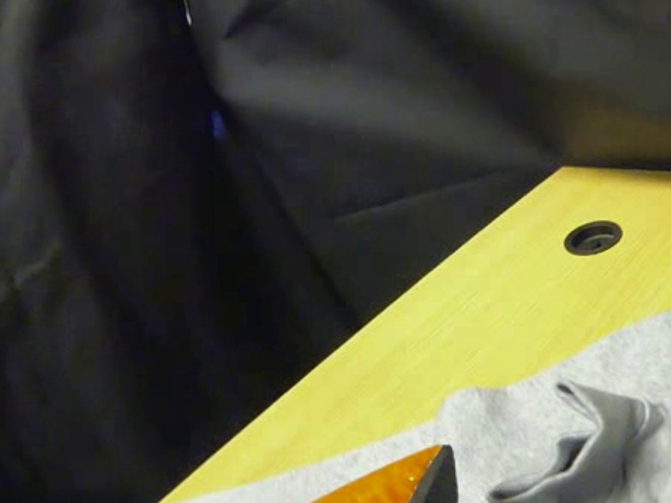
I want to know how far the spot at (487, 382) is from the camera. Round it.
About 12 inches
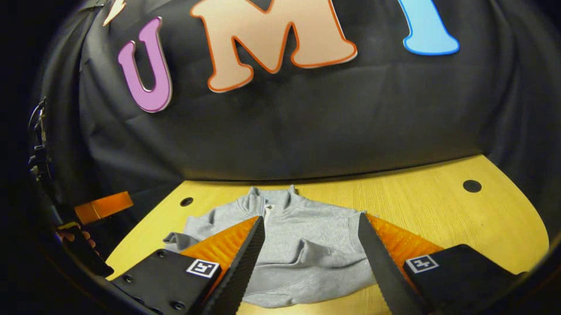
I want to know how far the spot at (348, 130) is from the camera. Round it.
About 16 inches
